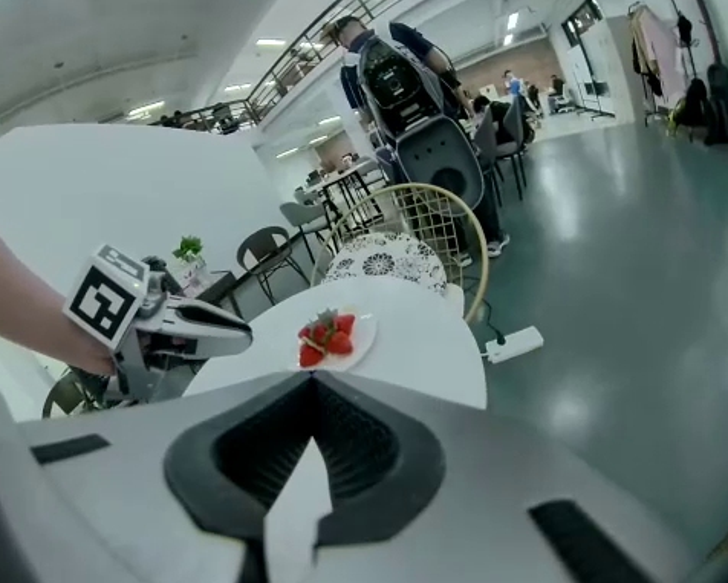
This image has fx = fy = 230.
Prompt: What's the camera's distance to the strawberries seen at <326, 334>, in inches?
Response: 12.2 inches

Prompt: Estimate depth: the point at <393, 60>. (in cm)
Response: 71.9 centimeters

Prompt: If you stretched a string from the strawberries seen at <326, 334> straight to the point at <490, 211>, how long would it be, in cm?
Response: 153.2 centimeters

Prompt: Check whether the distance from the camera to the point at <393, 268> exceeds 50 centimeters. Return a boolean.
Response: True

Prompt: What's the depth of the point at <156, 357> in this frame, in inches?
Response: 7.1 inches

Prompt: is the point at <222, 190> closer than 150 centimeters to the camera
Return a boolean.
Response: False

